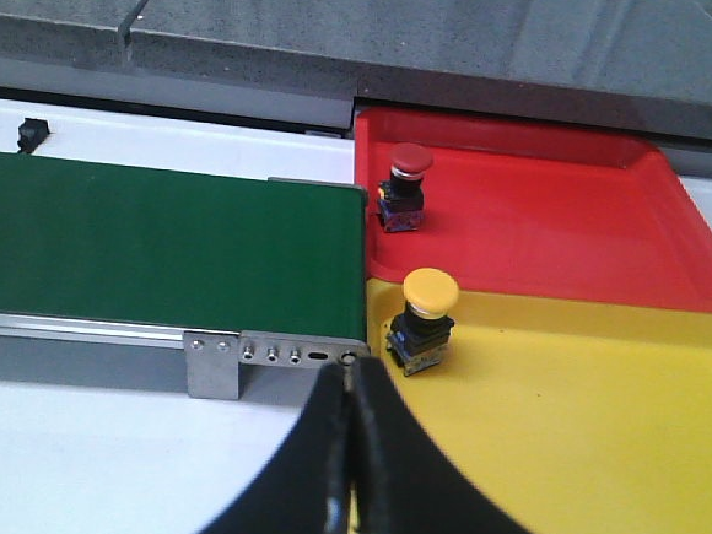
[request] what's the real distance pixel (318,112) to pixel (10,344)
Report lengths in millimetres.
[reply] 360 mm
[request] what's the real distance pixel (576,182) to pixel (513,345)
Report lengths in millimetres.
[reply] 246 mm
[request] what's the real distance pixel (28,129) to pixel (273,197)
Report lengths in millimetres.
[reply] 290 mm
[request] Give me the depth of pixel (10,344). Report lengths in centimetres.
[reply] 42.0 cm
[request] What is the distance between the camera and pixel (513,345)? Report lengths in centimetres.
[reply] 46.9 cm
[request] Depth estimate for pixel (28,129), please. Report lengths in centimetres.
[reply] 57.6 cm
